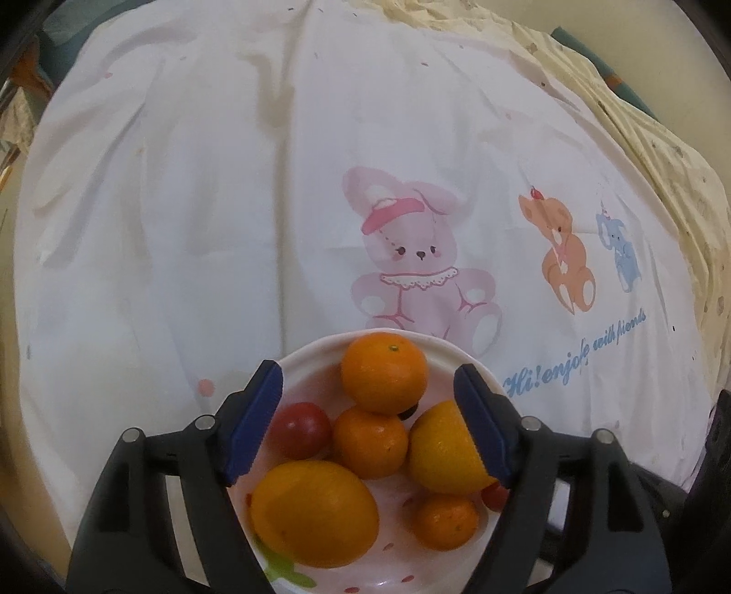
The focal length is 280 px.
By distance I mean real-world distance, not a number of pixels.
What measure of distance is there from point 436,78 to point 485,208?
0.213m

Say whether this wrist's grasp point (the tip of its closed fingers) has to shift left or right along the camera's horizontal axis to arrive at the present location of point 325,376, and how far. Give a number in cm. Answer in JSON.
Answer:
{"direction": "left", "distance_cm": 2.3}

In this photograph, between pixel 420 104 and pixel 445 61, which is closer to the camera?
pixel 420 104

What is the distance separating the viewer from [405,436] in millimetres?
133

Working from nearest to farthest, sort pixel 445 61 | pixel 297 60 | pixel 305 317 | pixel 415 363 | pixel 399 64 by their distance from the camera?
1. pixel 415 363
2. pixel 305 317
3. pixel 297 60
4. pixel 399 64
5. pixel 445 61

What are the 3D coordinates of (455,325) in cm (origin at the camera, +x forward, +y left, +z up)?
(18.8, -6.1, -2.2)

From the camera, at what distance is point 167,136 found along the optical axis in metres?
0.161

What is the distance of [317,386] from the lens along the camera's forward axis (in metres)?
0.148

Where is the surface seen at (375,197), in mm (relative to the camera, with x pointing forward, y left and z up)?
(203, -6, 72)

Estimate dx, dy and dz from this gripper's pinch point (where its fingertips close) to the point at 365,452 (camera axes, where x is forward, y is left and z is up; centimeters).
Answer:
(-0.8, 0.1, -4.3)

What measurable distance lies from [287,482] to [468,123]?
349 millimetres

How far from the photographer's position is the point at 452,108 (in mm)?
262

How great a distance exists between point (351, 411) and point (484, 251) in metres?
0.157

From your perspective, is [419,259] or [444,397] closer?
[444,397]

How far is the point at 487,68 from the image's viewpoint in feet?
1.150

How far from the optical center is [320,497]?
0.095 metres

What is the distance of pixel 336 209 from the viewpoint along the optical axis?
7.56 inches

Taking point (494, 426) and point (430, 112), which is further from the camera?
point (430, 112)

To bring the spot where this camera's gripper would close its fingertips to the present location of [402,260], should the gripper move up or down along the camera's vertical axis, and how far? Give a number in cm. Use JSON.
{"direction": "up", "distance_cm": 5.8}

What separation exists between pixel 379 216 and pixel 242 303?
0.112m

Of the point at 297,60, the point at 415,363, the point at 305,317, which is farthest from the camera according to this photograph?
the point at 297,60

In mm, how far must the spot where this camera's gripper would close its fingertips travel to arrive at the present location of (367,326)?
47

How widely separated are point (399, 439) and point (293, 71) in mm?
287

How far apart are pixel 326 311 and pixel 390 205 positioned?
94 mm

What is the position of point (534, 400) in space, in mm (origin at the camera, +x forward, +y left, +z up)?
(180, -130, -84)

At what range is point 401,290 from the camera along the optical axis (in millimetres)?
186

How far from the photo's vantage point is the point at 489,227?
21.8 centimetres
